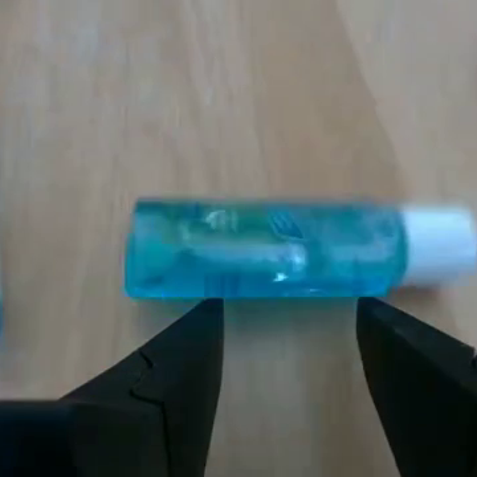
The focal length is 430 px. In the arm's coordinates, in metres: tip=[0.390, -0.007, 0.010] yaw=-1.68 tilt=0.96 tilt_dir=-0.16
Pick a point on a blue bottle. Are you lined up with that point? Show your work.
Blue bottle: at (266, 249)
Where the gripper would land if lowered vertically: (289, 313)
Gap right in the image ≈ -0.007 m
Gap up in the image ≈ 0.010 m
Image right, in the arm's axes = (cos(yaw), sin(yaw)) = (cos(-1.68), sin(-1.68)) = (-0.109, -0.994)
Image up, in the arm's axes = (-sin(yaw), cos(yaw)) = (0.994, -0.109)
Move = gap right · image right + gap up · image up = -0.007 · (-0.109, -0.994) + 0.010 · (0.994, -0.109) = (0.011, 0.006) m
Goal = tip + move = (0.390, -0.007) + (0.011, 0.006) = (0.401, -0.001) m
Distance to move = √(0.011² + 0.006²) = 0.013 m
Lined up (within 0.02 m)? 0.013 < 0.02, so yes
